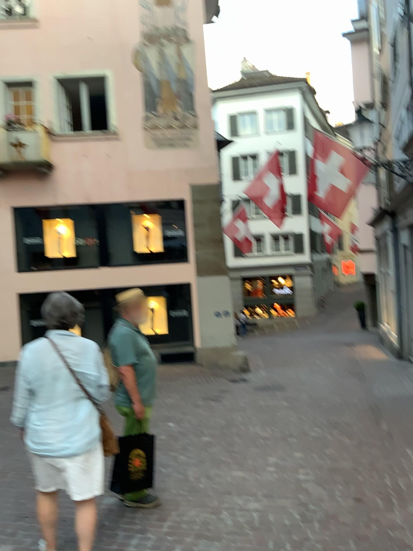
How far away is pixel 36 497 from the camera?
2.81 m

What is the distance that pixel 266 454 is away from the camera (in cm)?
492

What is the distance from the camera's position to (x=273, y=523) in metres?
3.39

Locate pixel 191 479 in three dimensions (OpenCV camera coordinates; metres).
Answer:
(-0.13, 1.96, 4.28)

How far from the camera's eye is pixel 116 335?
3.75m

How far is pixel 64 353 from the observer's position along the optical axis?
2.62 meters

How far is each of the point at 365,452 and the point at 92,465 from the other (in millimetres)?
3355

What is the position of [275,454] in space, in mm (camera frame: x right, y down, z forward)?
(748, 1978, 4918)

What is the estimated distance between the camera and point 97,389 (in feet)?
8.83

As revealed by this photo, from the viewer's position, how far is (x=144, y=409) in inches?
146

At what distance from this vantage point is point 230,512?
3.58m

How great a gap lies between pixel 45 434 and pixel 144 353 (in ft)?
4.18

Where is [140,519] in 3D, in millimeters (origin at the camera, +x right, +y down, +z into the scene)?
(-498, 1888, 3479)

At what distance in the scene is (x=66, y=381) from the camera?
259 cm
